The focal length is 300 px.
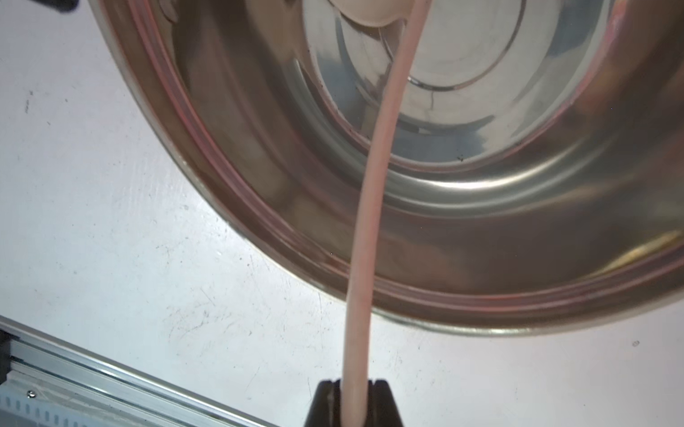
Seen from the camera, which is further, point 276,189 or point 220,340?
point 220,340

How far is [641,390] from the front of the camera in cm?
25.4

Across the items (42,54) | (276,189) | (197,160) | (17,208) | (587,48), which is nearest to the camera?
(197,160)

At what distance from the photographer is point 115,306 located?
0.974 ft

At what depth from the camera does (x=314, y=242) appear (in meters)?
0.13

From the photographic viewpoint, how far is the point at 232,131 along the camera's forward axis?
132mm

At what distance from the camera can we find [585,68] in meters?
0.18

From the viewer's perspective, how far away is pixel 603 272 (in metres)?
0.11

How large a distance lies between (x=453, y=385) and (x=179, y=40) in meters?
0.32

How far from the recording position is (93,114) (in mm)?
238

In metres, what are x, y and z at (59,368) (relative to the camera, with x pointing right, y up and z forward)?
(-0.300, -0.155, 0.334)

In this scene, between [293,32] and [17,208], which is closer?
[293,32]

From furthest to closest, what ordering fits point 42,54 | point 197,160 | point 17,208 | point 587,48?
point 17,208, point 42,54, point 587,48, point 197,160

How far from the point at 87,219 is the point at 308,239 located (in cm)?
24.7

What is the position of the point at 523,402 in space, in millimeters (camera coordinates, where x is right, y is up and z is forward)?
(175, -170, 274)

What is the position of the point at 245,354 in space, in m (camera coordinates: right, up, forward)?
(-0.093, -0.129, 0.296)

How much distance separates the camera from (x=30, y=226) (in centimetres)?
27.9

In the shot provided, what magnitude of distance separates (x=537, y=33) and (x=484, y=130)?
58 millimetres

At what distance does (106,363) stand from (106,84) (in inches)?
10.29

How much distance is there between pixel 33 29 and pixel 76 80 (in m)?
0.04

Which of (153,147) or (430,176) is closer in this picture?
(430,176)

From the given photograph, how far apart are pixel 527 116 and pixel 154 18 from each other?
8.12 inches

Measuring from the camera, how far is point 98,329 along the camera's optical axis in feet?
1.01
